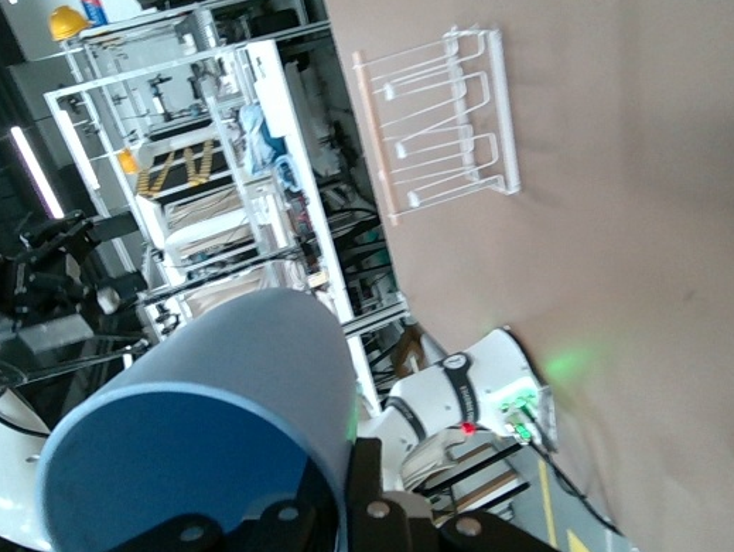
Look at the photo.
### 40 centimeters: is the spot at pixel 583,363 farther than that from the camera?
Yes

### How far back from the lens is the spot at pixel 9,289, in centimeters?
46.7 centimeters

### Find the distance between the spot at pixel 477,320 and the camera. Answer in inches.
45.7 inches

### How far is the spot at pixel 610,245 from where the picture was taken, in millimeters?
645 millimeters

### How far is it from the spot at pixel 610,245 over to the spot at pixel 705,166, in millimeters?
179 millimeters

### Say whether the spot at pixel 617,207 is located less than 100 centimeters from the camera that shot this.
Yes

